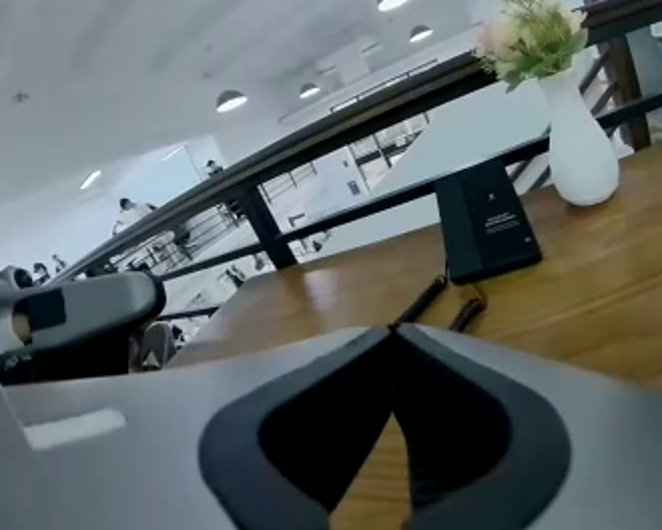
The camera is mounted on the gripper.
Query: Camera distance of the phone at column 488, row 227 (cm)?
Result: approximately 42.9 centimetres
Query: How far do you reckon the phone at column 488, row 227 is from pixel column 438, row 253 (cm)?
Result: approximately 15.0 centimetres
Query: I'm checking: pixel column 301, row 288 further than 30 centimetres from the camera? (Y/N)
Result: Y
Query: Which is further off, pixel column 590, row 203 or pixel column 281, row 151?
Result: pixel column 281, row 151
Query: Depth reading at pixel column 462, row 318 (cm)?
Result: approximately 37.9 centimetres
